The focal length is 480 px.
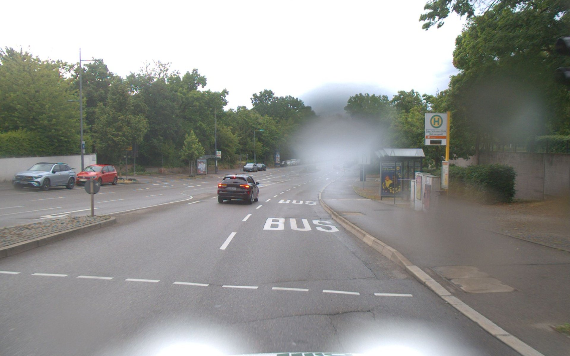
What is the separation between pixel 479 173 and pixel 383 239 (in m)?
13.8

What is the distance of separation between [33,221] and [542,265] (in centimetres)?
1115

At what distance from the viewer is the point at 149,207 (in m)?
19.0

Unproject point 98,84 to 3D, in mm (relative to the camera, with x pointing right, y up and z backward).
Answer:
(-24004, 10856, -60030)

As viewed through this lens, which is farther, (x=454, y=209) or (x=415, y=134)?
(x=415, y=134)

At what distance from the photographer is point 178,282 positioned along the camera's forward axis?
21.7ft

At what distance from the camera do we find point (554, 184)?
74.1 feet

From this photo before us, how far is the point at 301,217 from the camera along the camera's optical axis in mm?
17632

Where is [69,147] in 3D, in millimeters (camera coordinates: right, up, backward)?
(-20383, 2419, -44455)

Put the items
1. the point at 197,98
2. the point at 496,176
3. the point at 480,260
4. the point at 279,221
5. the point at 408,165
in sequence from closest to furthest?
the point at 480,260 → the point at 279,221 → the point at 496,176 → the point at 408,165 → the point at 197,98

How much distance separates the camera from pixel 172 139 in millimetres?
71436

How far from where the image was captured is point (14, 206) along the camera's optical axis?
18.2m

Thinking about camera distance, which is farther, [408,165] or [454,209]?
[408,165]

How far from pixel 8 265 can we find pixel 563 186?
22.2 meters

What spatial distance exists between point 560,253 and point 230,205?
15787 millimetres

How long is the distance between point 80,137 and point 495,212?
40.7 meters

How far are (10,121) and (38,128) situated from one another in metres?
2.68

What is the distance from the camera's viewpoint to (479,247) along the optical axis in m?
9.23

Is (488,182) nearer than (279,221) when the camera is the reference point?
No

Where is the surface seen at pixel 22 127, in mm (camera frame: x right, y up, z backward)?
(-21297, 3623, -38137)

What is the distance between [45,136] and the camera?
4101 centimetres

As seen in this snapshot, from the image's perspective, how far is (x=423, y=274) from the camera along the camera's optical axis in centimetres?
723

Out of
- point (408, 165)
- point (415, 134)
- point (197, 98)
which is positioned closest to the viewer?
point (408, 165)
